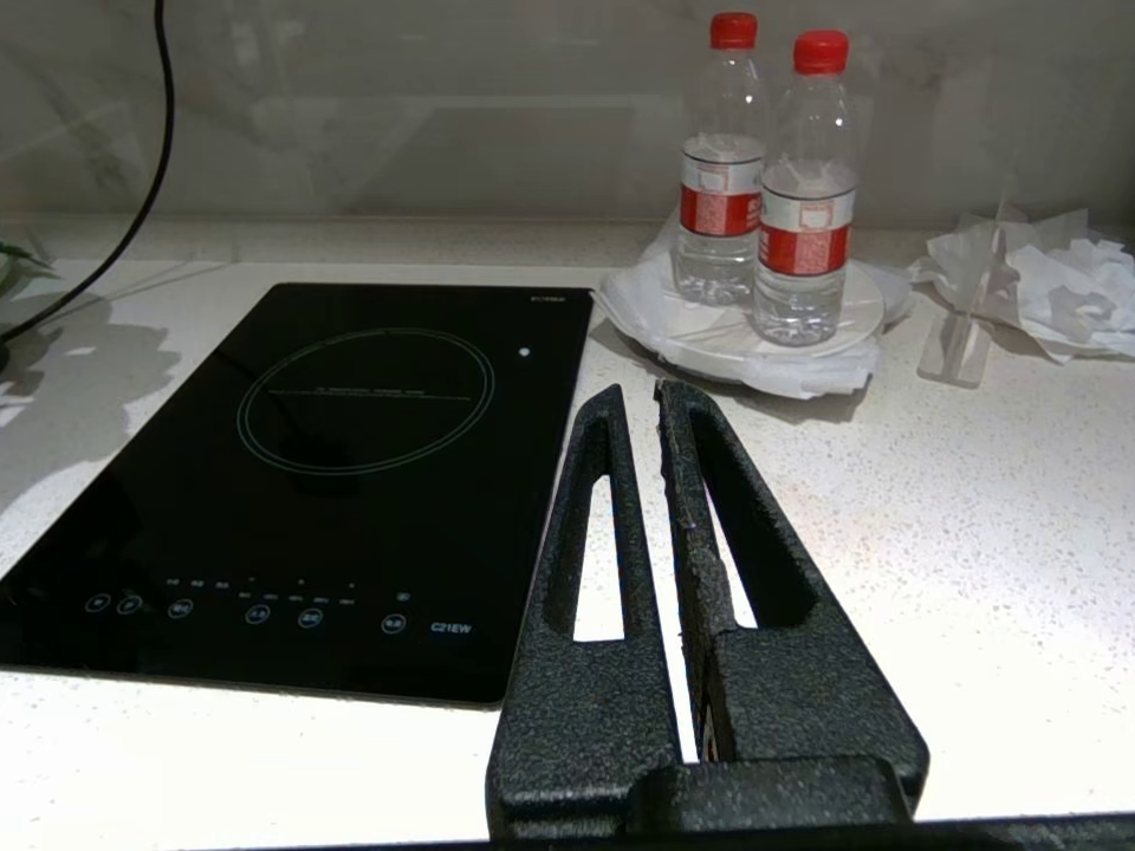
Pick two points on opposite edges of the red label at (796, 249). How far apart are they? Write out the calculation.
Actual span: about 5.7 cm
Endpoints: (759, 249), (847, 249)
Span in the image = 847 - 759 = 88 px
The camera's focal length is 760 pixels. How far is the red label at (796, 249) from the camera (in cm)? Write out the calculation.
Depth = focal length * actual span / span in the image = 760 * 5.7 / 88 = 49.2 cm
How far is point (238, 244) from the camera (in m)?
0.746
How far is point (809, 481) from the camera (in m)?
0.475
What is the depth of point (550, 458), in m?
0.497
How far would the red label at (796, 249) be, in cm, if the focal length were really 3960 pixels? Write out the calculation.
Depth = focal length * actual span / span in the image = 3960 * 5.7 / 88 = 256.5 cm
